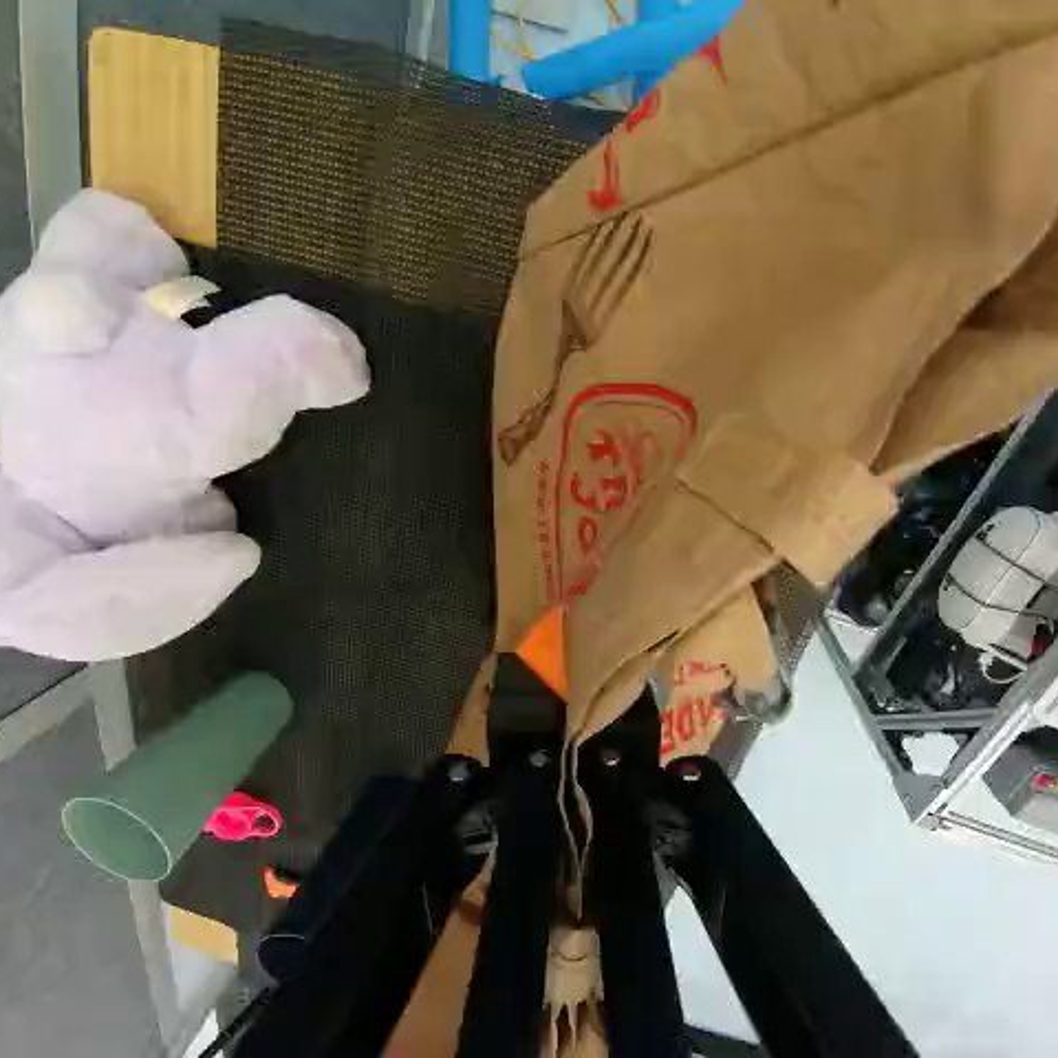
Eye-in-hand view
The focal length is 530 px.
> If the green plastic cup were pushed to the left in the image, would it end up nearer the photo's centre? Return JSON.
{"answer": "no"}
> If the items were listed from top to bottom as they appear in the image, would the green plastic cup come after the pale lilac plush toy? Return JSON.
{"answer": "yes"}
